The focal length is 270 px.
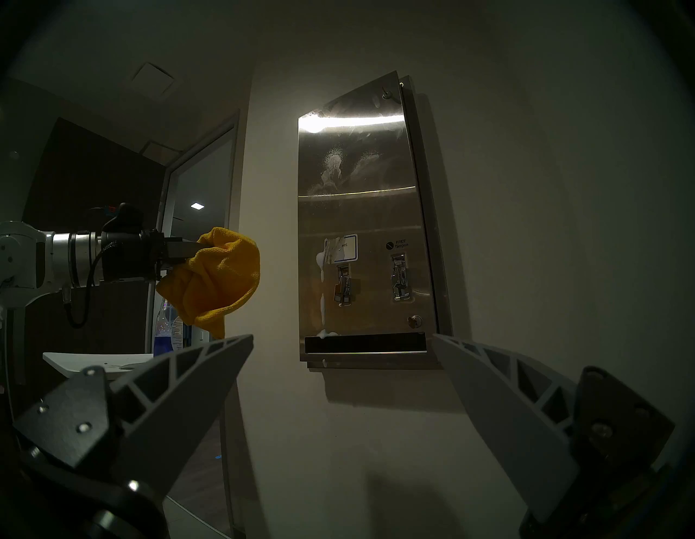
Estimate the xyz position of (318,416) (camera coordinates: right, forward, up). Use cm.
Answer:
(-5.7, 59.6, -35.0)

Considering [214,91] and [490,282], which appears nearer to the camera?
[490,282]

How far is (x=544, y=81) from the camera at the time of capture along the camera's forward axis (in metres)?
0.47

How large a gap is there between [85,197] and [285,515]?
2002 millimetres

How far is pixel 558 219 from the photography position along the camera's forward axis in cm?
43.1

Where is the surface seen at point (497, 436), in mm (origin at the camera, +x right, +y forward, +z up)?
(46, 70, -51)

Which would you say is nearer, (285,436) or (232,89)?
(285,436)

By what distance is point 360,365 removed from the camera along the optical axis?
1.725 feet

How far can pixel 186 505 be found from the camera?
1.34 m

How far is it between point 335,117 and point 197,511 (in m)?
2.19

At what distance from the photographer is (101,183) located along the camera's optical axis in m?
1.49

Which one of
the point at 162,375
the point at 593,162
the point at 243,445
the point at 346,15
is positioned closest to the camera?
the point at 162,375

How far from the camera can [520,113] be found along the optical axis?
491mm

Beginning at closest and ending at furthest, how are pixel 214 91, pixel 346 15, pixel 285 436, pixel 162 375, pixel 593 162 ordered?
pixel 162 375 → pixel 593 162 → pixel 285 436 → pixel 346 15 → pixel 214 91

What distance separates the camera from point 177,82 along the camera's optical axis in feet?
5.07

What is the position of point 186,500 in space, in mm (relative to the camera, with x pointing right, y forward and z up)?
(-1046, 1402, -1557)

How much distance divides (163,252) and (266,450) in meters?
0.59

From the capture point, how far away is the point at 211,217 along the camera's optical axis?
362.2 centimetres

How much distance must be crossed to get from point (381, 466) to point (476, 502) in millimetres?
197

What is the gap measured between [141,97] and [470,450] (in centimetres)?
254.9

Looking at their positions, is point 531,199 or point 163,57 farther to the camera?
point 163,57

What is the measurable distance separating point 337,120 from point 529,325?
63.9 centimetres

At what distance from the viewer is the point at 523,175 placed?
47.4cm
